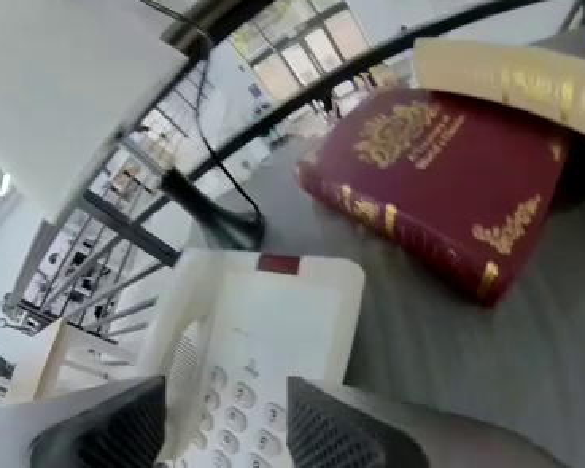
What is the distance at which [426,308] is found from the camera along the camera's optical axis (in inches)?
6.45

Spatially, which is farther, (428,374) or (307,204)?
(307,204)

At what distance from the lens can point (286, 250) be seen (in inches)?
10.80

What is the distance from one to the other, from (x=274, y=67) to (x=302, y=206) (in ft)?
26.81

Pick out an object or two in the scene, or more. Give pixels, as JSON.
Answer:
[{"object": "telephone", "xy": [247, 384]}]

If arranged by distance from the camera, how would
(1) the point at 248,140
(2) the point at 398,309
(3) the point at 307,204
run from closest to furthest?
(2) the point at 398,309 < (3) the point at 307,204 < (1) the point at 248,140

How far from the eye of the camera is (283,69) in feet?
22.47

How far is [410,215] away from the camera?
179mm

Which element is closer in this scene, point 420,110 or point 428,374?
point 428,374

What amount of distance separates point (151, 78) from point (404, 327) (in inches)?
10.30

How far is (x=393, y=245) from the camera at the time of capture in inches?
8.30

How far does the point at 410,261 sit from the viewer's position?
0.19 metres

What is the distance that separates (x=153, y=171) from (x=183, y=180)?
37 mm

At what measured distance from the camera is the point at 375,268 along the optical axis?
204 mm

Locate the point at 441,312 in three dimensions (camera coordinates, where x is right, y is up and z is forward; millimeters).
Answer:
(105, -50, 156)

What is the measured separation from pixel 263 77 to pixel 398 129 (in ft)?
26.79

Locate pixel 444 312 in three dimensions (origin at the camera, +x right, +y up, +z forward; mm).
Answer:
(107, -50, 156)

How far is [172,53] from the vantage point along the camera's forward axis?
0.16 metres
